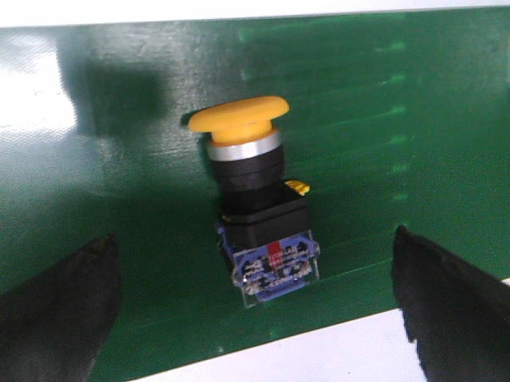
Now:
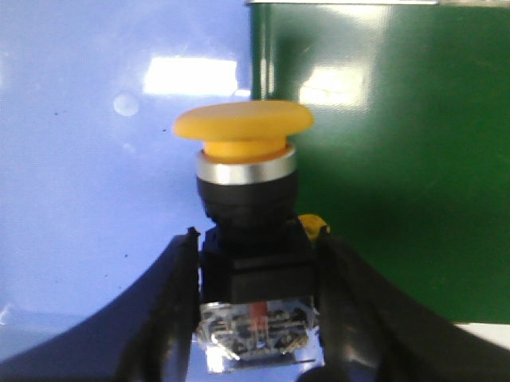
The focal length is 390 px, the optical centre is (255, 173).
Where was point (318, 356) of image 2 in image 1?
moved
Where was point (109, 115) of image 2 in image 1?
out of view
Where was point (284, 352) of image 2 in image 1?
moved
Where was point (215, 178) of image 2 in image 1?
moved
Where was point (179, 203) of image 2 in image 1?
out of view
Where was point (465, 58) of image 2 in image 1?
out of view
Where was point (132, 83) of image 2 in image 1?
out of view
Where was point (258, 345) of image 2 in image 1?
moved
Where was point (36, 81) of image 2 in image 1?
out of view
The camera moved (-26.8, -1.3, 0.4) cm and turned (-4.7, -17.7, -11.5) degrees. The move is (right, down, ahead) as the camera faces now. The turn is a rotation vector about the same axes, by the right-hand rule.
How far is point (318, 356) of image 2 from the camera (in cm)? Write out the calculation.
Same point in image 1: it moved, so can't triangulate
Depth by eye: about 12.2 cm
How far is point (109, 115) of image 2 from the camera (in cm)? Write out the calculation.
Same point in image 1: out of view, so can't triangulate
Depth by eye: about 24.8 cm
